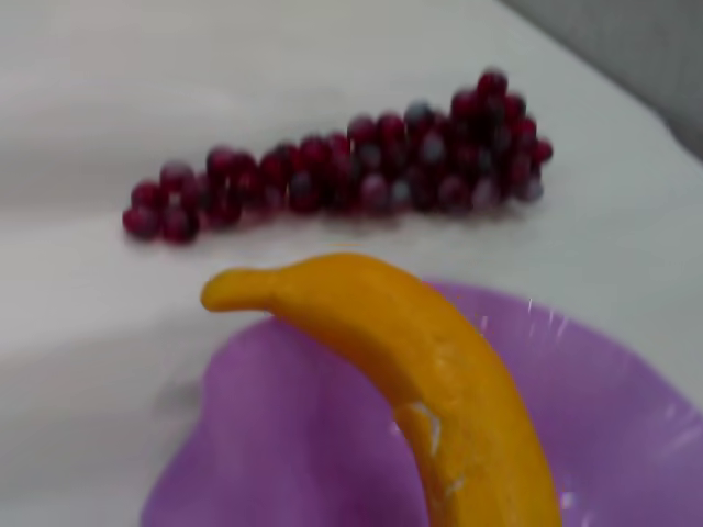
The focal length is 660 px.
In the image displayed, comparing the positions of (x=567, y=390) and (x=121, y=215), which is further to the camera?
(x=121, y=215)

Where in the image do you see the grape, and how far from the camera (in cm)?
(363, 177), 36.7 cm

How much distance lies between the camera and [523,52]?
0.619m

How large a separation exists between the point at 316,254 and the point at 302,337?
108 mm

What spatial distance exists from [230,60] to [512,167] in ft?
0.725

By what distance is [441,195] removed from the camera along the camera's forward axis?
392mm

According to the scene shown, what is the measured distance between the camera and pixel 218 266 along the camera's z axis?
335 millimetres

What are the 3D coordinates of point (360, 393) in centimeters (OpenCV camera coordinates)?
(0.1, 5.2, 26.7)

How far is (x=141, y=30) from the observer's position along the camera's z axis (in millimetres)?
482

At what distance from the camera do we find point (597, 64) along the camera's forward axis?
629 mm

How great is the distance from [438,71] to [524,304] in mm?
317

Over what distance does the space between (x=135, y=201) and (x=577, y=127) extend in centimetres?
35.9

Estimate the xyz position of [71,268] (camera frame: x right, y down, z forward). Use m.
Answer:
(-0.133, 0.002, 0.312)

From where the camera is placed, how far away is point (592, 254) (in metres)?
0.420

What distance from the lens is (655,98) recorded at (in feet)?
1.957

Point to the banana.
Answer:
(439,374)

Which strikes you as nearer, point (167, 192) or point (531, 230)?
point (167, 192)

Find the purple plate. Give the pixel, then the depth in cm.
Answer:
(287,429), 25.2 cm

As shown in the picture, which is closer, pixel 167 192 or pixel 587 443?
pixel 587 443

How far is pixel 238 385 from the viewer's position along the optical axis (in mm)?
242
